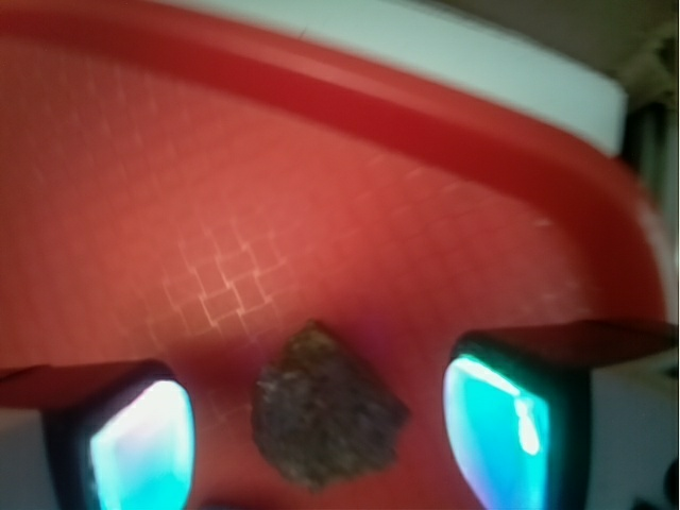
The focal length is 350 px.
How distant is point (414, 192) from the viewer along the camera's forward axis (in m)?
0.115

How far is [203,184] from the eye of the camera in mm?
116

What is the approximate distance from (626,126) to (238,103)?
0.456 ft

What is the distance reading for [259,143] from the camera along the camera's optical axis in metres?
0.117

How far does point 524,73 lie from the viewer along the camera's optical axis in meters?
0.119

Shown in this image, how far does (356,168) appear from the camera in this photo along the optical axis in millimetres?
116

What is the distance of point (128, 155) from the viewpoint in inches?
4.58

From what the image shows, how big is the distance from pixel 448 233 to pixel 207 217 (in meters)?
0.079

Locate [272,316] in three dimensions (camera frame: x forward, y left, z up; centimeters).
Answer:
(11.1, 1.6, -1.8)

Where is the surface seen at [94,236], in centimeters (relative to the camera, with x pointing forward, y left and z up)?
(11.3, 7.6, 0.8)

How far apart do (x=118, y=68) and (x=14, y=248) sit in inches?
2.88

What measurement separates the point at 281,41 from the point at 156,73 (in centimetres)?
5.1

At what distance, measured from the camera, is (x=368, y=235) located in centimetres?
11.4

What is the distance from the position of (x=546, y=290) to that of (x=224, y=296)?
0.346 feet

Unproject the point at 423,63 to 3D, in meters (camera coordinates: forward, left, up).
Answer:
(0.120, -0.035, 0.069)

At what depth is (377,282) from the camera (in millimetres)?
113

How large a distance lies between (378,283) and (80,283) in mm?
98

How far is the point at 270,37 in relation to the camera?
0.325 feet
